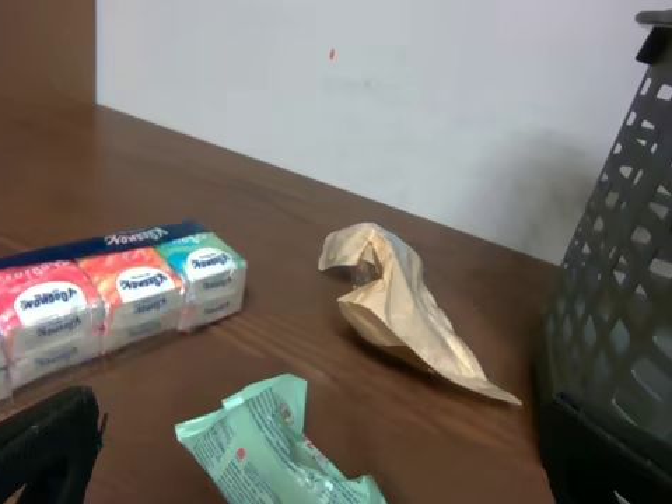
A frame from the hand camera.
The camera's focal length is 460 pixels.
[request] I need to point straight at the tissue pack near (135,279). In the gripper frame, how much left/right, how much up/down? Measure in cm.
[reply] 12.0 centimeters left and 7.4 centimeters down.
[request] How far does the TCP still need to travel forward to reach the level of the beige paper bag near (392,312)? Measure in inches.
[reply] 8.5 inches.
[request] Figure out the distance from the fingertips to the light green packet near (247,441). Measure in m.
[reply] 0.159 meters.
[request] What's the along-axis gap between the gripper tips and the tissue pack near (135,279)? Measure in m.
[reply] 0.188 meters.
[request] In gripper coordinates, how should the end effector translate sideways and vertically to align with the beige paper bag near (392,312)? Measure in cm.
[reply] 5.5 centimeters right and 11.9 centimeters down.
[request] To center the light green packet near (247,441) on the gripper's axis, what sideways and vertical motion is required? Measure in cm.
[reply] 3.7 centimeters left and 12.0 centimeters down.
